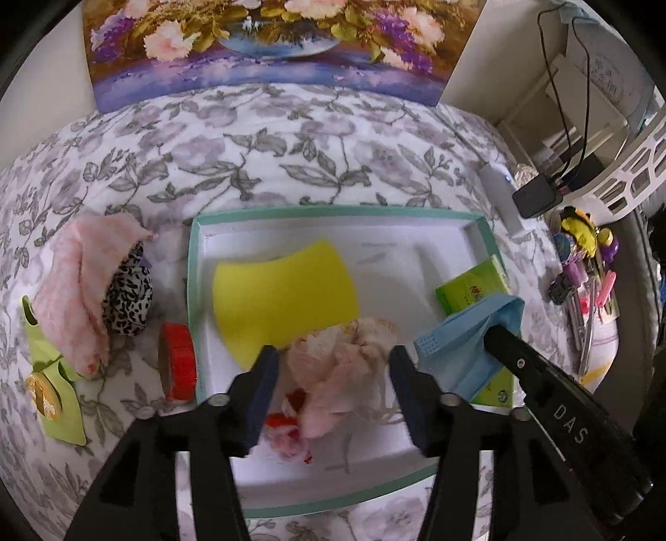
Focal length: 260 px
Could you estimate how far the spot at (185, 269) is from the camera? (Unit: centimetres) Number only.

18.9

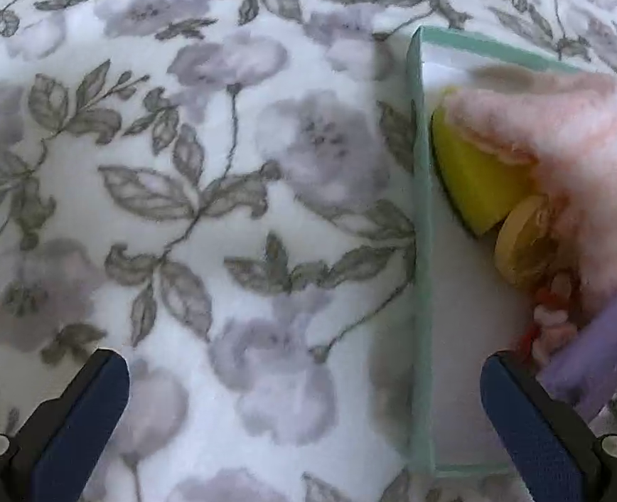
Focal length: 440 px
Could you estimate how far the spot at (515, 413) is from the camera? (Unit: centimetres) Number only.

9.1

